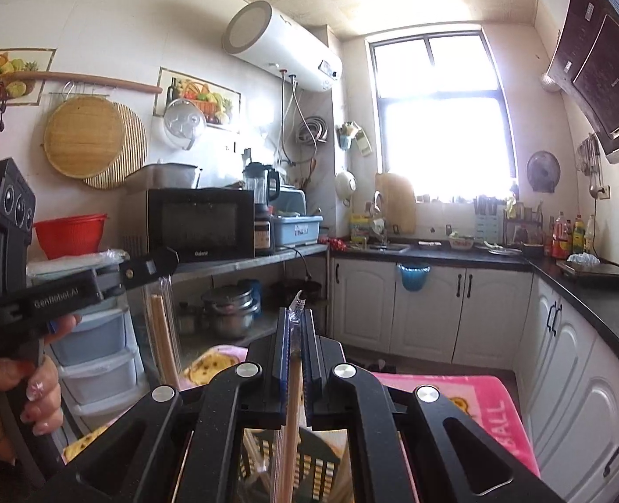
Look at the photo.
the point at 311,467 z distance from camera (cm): 25
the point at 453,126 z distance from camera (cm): 176
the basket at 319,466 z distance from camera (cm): 25
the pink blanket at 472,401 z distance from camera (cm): 45
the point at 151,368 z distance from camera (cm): 80
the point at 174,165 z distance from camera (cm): 81
